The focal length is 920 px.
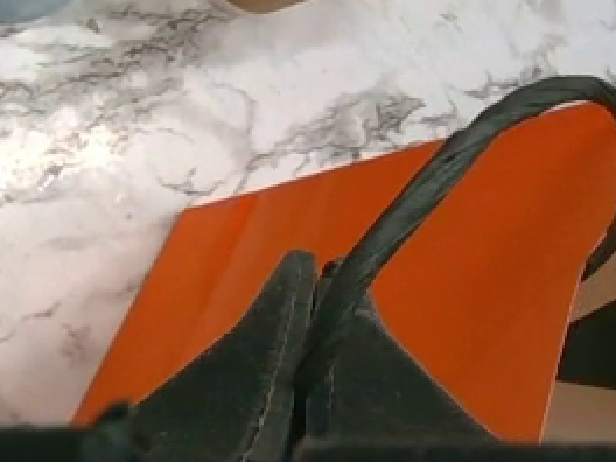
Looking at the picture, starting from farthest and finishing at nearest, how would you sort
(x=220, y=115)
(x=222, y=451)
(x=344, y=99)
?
(x=344, y=99) → (x=220, y=115) → (x=222, y=451)

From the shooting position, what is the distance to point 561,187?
19.8 centimetres

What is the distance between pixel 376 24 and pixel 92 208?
0.212m

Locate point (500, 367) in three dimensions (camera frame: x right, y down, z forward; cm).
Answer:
(3.9, 2.7, 18.5)

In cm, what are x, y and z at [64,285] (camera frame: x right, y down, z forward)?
(-10.1, 2.2, 39.0)

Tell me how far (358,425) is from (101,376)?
0.318 metres

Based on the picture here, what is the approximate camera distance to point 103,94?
413mm

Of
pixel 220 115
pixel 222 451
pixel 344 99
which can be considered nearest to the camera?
pixel 222 451

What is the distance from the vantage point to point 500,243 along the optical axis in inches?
7.99

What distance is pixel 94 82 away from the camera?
0.411 m

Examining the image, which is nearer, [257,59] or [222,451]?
[222,451]

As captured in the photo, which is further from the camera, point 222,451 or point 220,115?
point 220,115

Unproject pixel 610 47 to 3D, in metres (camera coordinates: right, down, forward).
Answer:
(0.230, -0.139, 0.675)

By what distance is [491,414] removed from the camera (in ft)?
0.590

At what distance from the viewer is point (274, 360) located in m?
0.101

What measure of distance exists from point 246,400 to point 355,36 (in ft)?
1.455

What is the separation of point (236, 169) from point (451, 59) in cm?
18.3

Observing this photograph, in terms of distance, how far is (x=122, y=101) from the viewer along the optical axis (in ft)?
1.373

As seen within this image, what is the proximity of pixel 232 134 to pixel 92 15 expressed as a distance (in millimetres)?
87

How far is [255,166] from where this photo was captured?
0.459m

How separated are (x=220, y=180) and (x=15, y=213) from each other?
0.102 m

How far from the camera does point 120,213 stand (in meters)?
0.410
